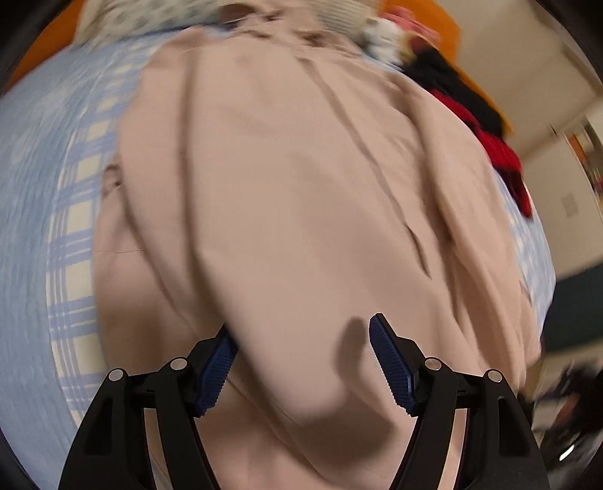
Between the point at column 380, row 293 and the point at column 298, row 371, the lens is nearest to the point at column 298, row 371.
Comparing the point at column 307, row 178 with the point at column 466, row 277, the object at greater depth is the point at column 466, row 277.
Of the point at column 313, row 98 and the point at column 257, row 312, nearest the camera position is the point at column 257, row 312.
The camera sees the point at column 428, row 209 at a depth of 0.225 m.
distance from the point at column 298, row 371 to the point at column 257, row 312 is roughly 0.039 m
